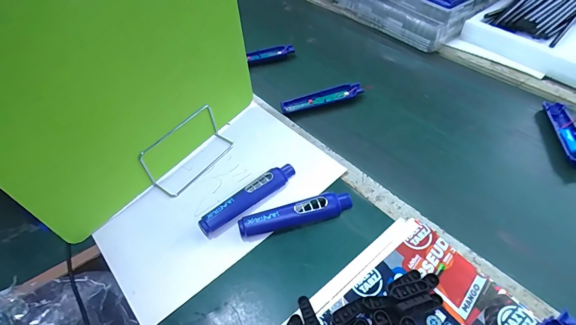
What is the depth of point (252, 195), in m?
0.496
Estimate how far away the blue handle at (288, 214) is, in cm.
48.2
